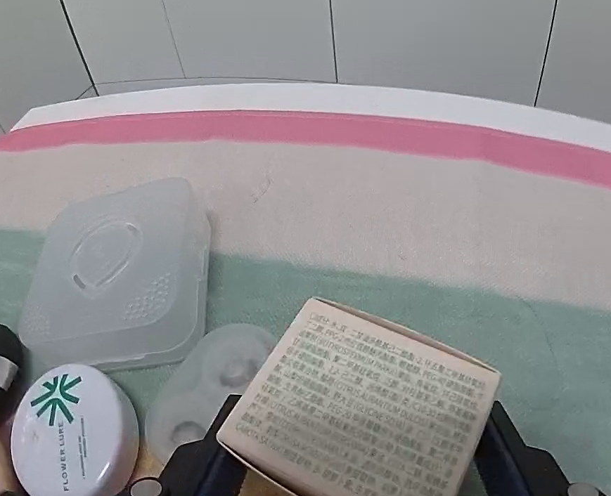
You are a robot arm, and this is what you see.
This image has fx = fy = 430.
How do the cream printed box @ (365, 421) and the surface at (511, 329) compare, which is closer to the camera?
cream printed box @ (365, 421)
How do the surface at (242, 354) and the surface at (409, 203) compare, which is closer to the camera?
surface at (242, 354)
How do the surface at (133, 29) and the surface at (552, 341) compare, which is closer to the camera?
surface at (552, 341)
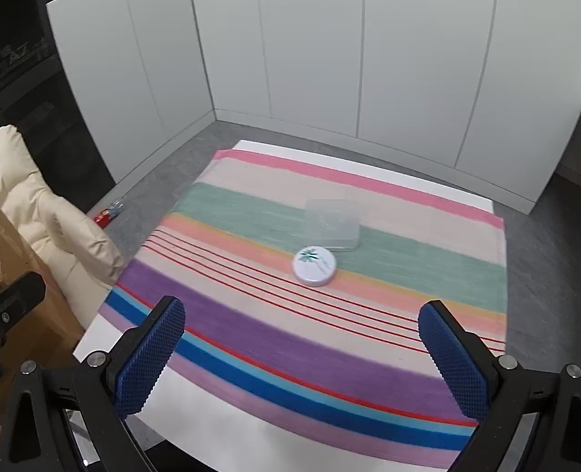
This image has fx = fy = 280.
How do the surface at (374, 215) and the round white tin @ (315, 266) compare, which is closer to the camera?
round white tin @ (315, 266)
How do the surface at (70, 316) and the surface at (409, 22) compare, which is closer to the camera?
surface at (70, 316)
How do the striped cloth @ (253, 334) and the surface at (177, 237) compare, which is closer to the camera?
striped cloth @ (253, 334)
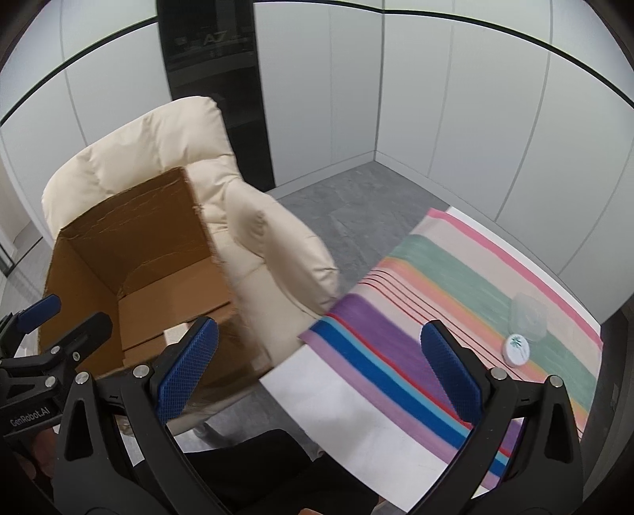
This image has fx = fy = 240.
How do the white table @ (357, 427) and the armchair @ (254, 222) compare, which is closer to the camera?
white table
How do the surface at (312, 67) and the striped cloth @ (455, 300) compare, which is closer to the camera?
striped cloth @ (455, 300)
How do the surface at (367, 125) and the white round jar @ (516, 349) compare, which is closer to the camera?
white round jar @ (516, 349)
